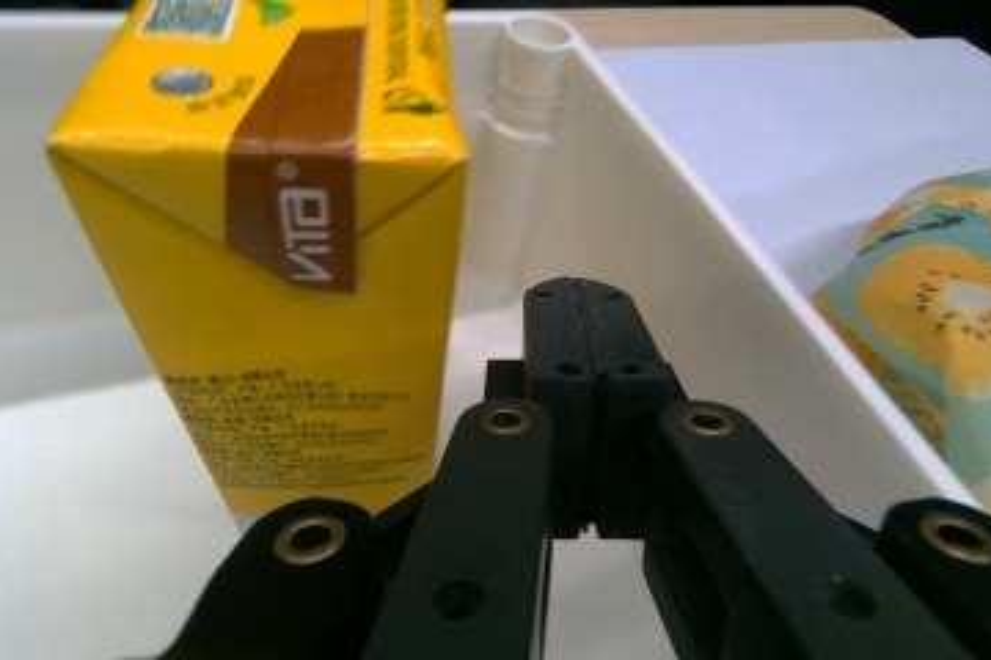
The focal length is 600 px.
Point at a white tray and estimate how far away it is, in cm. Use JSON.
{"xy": [92, 532], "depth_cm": 13.3}
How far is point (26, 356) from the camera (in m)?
0.155
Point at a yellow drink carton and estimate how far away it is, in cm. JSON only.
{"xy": [257, 149], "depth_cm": 6.5}
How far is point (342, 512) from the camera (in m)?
0.062
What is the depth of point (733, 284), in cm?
11.2
